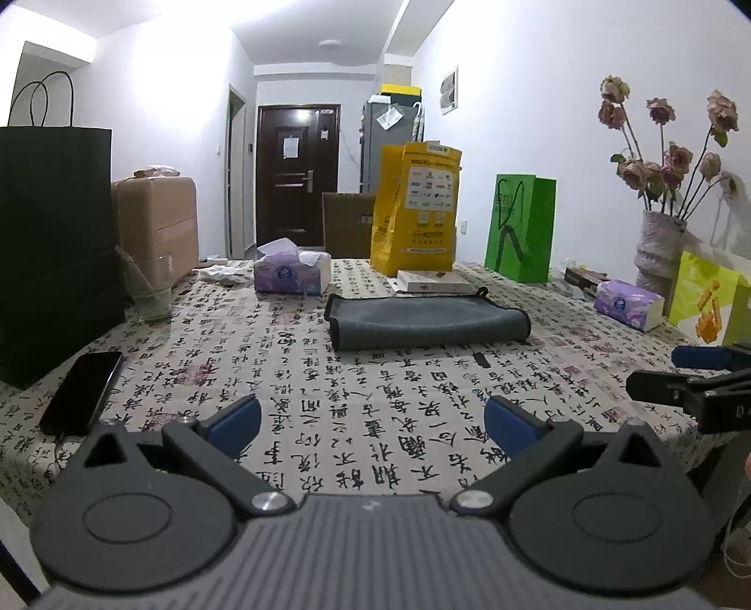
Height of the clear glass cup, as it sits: 3.6 inches
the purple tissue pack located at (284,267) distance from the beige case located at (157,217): 10.4 inches
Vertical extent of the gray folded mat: 1.4 inches
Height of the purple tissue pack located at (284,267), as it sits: 3.5 inches
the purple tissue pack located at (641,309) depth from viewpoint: 20.9 inches
